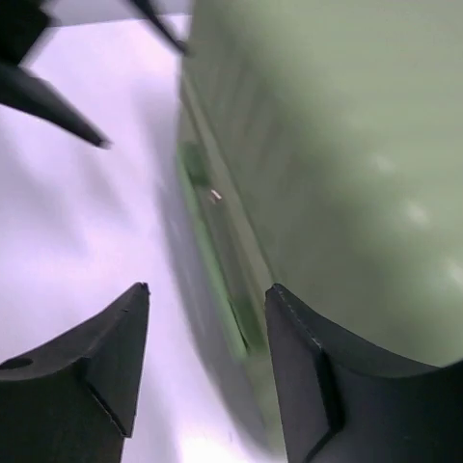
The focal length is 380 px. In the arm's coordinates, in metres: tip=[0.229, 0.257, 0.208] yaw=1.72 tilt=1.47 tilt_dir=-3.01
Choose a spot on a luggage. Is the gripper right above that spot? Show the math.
Luggage: pixel (352, 145)
Where the gripper would land: (168, 406)
Gap right in the image ≈ 0.070 m
Gap up in the image ≈ 0.077 m
Image right, in the arm's axes = (cos(yaw), sin(yaw)) = (cos(1.72), sin(1.72)) = (-0.149, 0.989)
Image up, in the arm's axes = (-sin(yaw), cos(yaw)) = (-0.989, -0.149)
Move = gap right × image right + gap up × image up = 0.070 × (-0.149, 0.989) + 0.077 × (-0.989, -0.149) = (-0.087, 0.058) m
Goal = tip + move = (0.229, 0.257) + (-0.087, 0.058) = (0.142, 0.315) m
Length of the move = √((-0.087)² + 0.058²) = 0.105 m
Lined up (within 0.02 m)? 0.105 ≥ 0.02, so no
